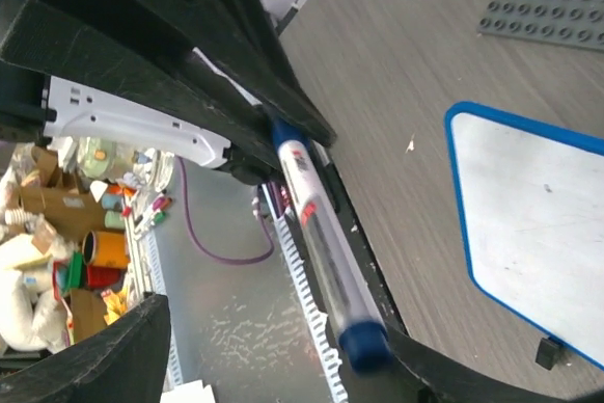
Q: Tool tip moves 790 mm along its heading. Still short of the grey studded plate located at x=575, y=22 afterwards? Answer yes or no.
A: no
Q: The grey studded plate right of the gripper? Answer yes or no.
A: yes
